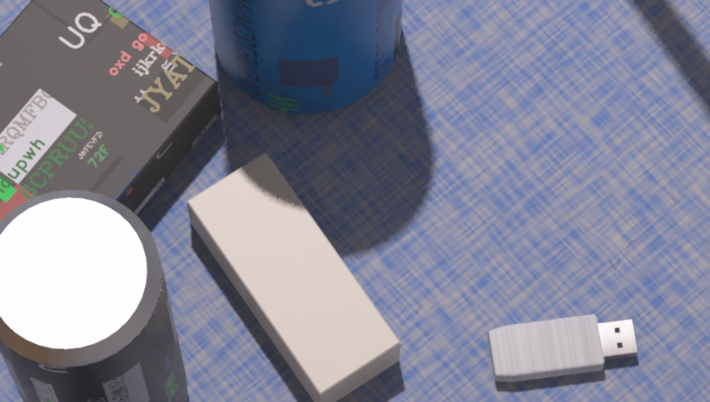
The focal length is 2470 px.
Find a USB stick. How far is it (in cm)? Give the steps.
Position in the image: (558, 347)
Edge pixels: (490, 356), (635, 337)
Apparent size = √((635 − 490)² + (356 − 337)²) = 146 px
Real size ≈ 4.9 cm
Distance = focal length × real size ÷ apparent size = 2470 × 4.9 ÷ 146 = 82.9 cm
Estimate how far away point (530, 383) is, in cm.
83.0
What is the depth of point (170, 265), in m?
0.844
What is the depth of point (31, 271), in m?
0.702
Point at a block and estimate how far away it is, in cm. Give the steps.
Position in the image: (293, 280)
Edge pixels: (223, 178), (364, 382)
Apparent size = √((364 − 223)² + (382 − 178)²) = 248 px
Real size ≈ 8.3 cm
Distance = focal length × real size ÷ apparent size = 2470 × 8.3 ÷ 248 = 82.7 cm
